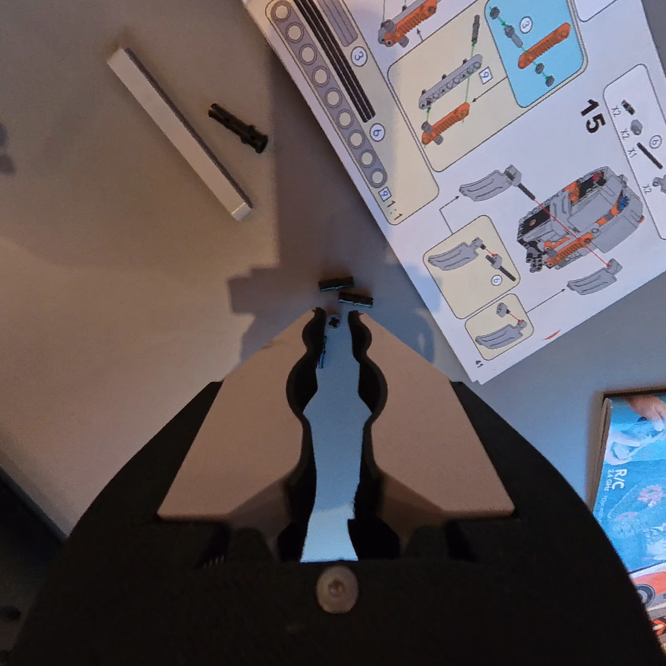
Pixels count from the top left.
Input: Distance of pixel (228, 256) from the lens?
Output: 160 mm
Input: Give me the range from the camera to pixel (131, 118).
Output: 147 mm
Input: I need the actual distance from pixel (241, 95) to pixel (9, 5), not the on-screen one.
Output: 87 mm
